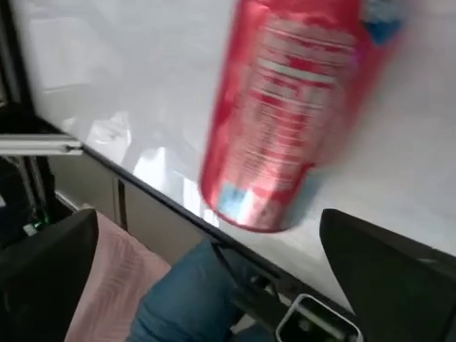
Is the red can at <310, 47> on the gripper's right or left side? The red can at <310, 47> is positioned to the gripper's right.
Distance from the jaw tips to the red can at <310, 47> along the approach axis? Ignoring sideways offset, the red can at <310, 47> is ahead of the fingertips along the approach axis by 1.1 centimetres.
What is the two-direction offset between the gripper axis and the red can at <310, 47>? The alignment correction needed for the red can at <310, 47> in the gripper's frame is 3.0 centimetres right and 5.8 centimetres up.
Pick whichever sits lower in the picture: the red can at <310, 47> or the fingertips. In the picture, the fingertips appear lower than the red can at <310, 47>.
